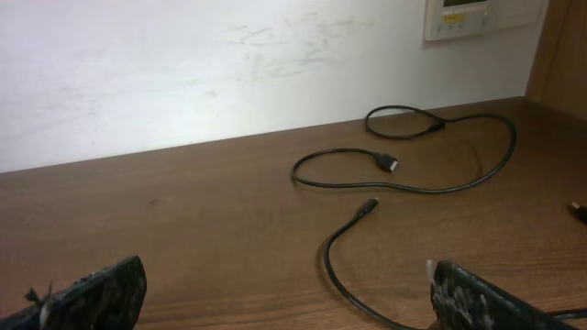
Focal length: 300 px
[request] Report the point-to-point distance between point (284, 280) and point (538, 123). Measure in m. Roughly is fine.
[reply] about 0.54 metres
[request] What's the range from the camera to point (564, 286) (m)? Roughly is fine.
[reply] about 0.26 metres
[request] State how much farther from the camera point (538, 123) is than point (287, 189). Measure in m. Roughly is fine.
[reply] about 0.09 metres
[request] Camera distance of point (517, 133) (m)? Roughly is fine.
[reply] about 0.50 metres
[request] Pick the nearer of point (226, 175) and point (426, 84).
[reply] point (226, 175)
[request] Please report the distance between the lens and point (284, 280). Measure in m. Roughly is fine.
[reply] about 0.30 metres
